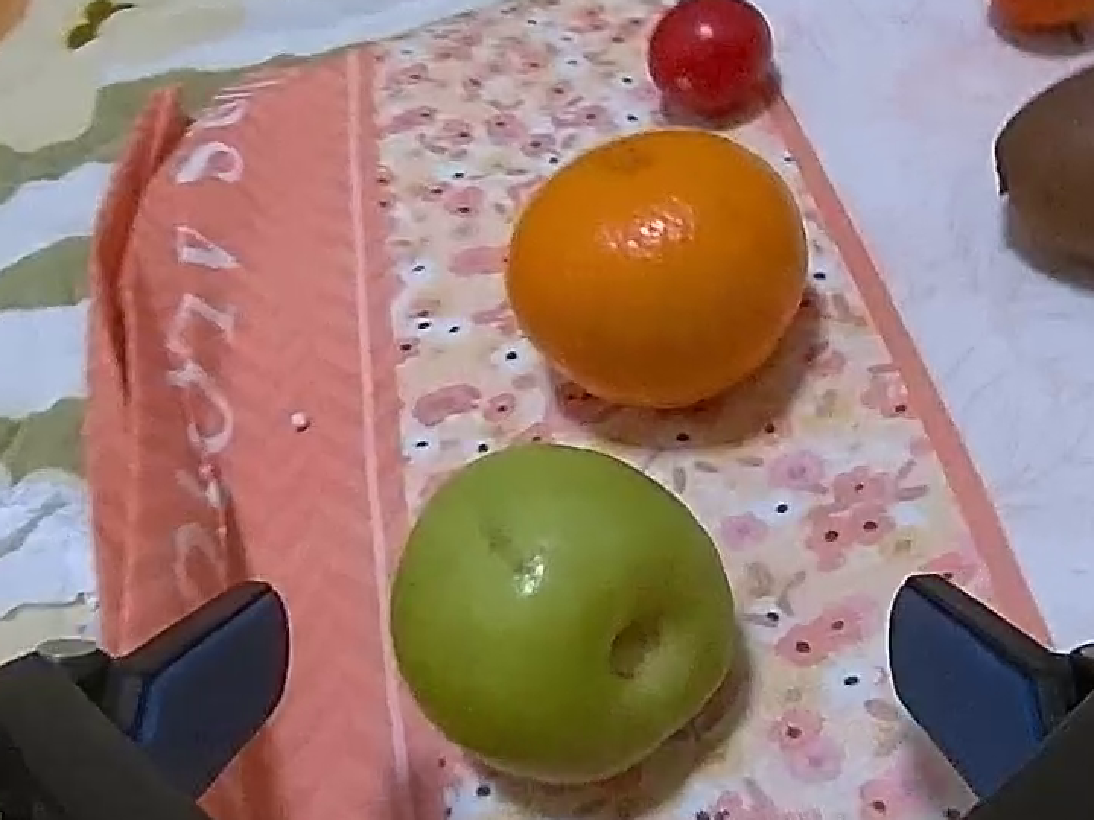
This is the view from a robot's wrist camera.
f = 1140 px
Prompt: From the camera, how far is the green apple at <560, 604>? Round it. Tell me briefly.
Response: Looks like 0.15 m.

Prompt: Does the green apple at <560, 604> surpass 0.025 m in width? (Y/N)
Response: Y

